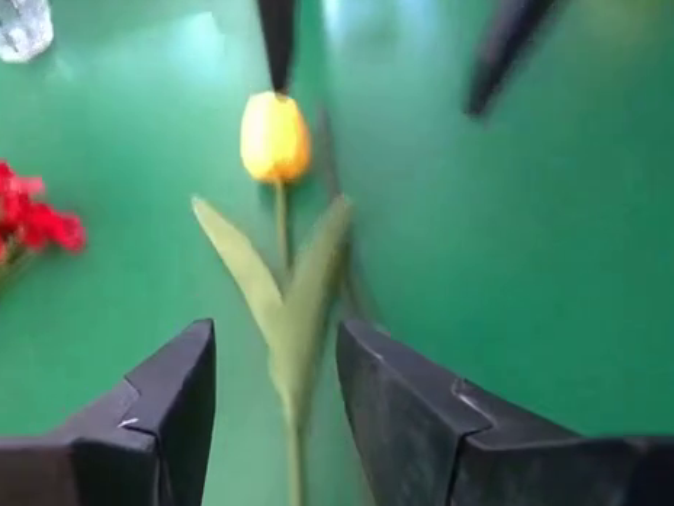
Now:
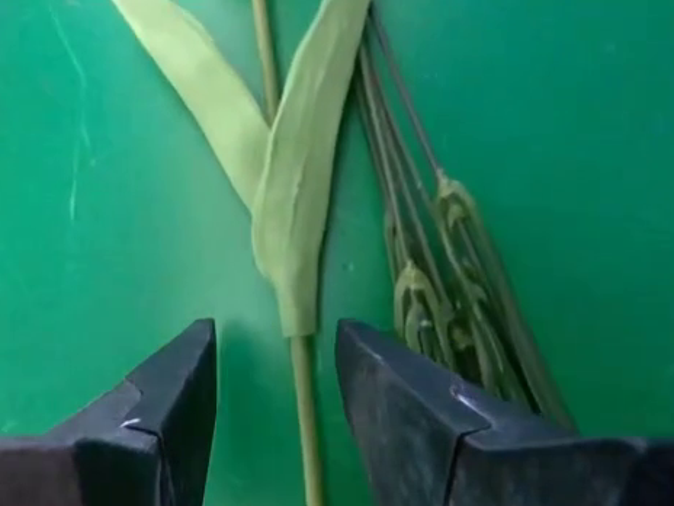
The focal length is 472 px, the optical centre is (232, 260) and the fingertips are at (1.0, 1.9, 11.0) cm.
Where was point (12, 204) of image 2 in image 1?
[125, 334]
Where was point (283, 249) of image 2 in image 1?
[290, 367]
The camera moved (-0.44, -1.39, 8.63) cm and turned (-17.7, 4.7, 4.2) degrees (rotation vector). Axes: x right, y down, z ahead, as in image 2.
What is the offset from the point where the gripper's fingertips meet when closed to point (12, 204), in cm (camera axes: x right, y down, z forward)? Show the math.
In image 1: (125, 334)
Lens distortion: small
Without the rotation = (125, 334) rotated by (17.7, -4.7, -4.2) degrees = (84, 196)
Shift in x = 84 - 12 = 72 px
Pixels from centre = 84 - 232 = -148 px
Depth = (focal length * move right - pixels from centre * move ahead) / shift = (472 * (-0.44) - (-148) * 8.63) / 72 = (-207.68 - (-1277.24)) / 72 = 1069.56 / 72 = 14.9 cm
Right of the camera = (x - centre x) * depth / focal length = (12 - 232) * 14.9 / 472 = -6.9 cm
Down from the camera = (y - centre y) * depth / focal length = (204 - 260) * 14.9 / 472 = -1.8 cm
Offset = (right, down, depth) - fingertips = (-6.9, -1.8, 14.9) - (1.0, 1.9, 11.0) = (-7.9, -3.7, 3.9) cm
Between the fingers? no
